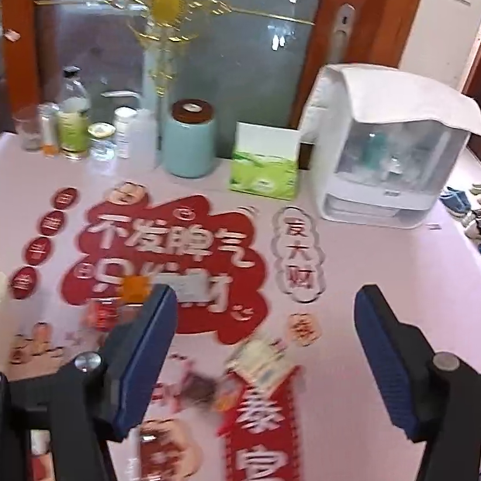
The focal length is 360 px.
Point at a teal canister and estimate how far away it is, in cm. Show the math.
Location: (191, 140)
Edge pixels: (188, 99), (188, 178)
Size in pixels = 178 − 99 = 79 px
Actual size ≈ 15.8 cm
Distance from the camera = focal length × actual size / size in pixels = 360 × 15.8 / 79 = 72.0 cm
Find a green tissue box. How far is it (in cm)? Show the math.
Location: (265, 169)
Edge pixels: (260, 195), (270, 127)
Size in pixels = √((270 − 260)² + (195 − 127)²) = 69 px
Actual size ≈ 13.7 cm
Distance from the camera = focal length × actual size / size in pixels = 360 × 13.7 / 69 = 71.5 cm
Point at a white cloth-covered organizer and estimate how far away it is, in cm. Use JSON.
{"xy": [387, 158], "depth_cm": 61.2}
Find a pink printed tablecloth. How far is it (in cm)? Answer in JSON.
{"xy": [411, 251], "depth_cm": 66.4}
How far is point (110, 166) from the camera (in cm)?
69.9
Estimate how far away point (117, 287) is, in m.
0.487
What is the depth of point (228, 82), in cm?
72.1
